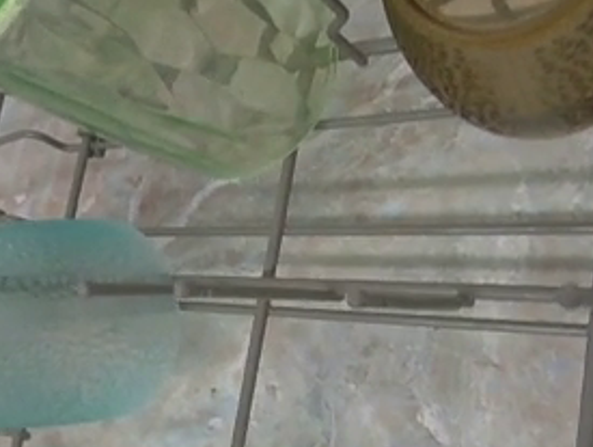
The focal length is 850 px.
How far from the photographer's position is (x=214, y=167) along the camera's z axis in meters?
0.294

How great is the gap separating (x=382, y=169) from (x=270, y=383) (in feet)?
0.298

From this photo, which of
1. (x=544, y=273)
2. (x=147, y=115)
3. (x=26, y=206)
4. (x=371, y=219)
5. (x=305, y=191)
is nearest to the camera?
(x=147, y=115)

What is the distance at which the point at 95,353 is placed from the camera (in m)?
0.266

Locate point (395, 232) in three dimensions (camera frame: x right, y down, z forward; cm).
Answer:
(3.5, 0.3, 30.6)

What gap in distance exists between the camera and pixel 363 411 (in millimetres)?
295

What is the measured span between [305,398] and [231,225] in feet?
0.266

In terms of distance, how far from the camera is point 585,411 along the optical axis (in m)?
0.258

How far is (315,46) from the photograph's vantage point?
273 millimetres

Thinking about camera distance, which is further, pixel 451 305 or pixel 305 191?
pixel 305 191

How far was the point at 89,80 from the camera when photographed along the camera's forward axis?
0.222 m

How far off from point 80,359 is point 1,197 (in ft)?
0.699

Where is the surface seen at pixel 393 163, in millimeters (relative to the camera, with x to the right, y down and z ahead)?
(35, -22, 322)

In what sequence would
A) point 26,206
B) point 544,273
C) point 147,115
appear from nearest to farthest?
point 147,115 → point 544,273 → point 26,206

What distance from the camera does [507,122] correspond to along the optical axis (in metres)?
0.221

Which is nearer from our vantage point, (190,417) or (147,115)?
(147,115)

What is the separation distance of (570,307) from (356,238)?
8.3 centimetres

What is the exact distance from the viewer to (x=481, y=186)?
300 millimetres

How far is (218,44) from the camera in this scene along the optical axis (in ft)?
0.787

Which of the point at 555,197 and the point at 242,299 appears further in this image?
the point at 242,299

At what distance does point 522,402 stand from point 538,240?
5.3 centimetres

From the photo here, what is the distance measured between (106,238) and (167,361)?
4.9cm

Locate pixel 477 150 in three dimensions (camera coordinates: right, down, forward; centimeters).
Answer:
(6.3, -2.5, 30.5)
